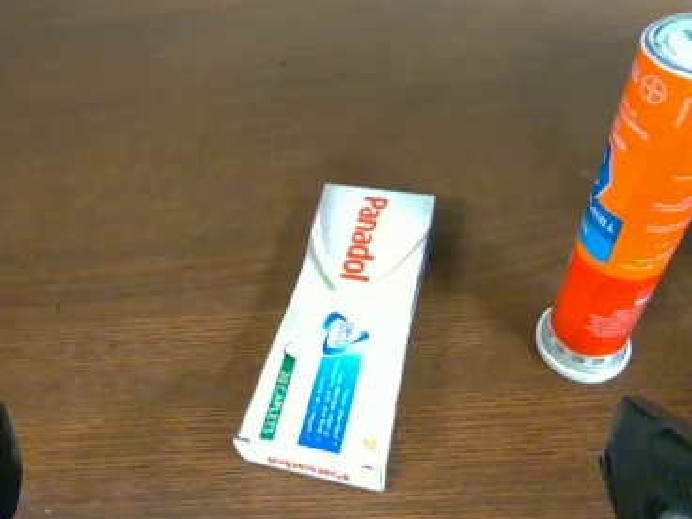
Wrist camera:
- Which border of the image, right or left, is farther from the white cap at (x=589, y=369)?
A. right B. left
- B.
- If a hook dragged the white cap at (x=589, y=369) horizontally until it reached the nearer side edge of the picture, would it move left or right?
A. right B. left
- A.
